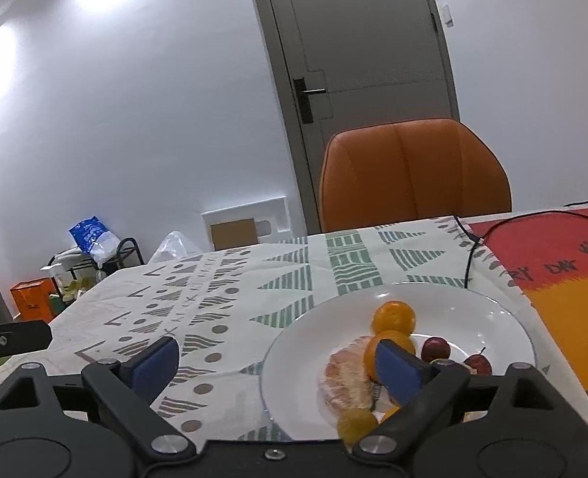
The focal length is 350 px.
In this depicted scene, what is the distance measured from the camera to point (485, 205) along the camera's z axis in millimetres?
771

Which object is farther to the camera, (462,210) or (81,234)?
(81,234)

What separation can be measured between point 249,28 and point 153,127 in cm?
73.6

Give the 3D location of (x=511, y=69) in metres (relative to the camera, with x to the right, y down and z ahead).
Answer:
(0.784, -0.614, 0.990)

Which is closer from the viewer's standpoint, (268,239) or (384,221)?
(384,221)

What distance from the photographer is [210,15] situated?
1.54m

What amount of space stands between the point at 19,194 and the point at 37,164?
1.021ft

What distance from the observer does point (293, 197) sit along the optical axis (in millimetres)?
1837

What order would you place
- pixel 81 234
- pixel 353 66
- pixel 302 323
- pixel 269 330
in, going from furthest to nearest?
pixel 81 234, pixel 353 66, pixel 269 330, pixel 302 323

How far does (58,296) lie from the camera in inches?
77.17

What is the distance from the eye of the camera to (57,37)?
61.92 inches

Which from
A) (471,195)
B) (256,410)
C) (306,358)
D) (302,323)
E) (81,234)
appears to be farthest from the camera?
(81,234)

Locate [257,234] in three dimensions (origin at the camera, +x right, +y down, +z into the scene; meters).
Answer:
(-0.192, -0.025, 1.880)

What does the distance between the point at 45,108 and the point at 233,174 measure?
135.1 cm

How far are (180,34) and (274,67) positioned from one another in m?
0.55

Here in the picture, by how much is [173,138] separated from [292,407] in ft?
5.91

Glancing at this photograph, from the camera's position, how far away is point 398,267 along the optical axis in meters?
0.44

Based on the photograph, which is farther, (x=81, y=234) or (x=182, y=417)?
(x=81, y=234)

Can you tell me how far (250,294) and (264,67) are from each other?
1.49 metres

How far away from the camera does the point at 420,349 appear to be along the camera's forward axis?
11.11 inches

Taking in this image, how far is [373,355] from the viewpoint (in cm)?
25.2

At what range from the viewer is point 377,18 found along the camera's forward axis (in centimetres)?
148.9

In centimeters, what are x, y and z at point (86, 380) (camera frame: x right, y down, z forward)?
(-5.1, 3.5, 7.1)
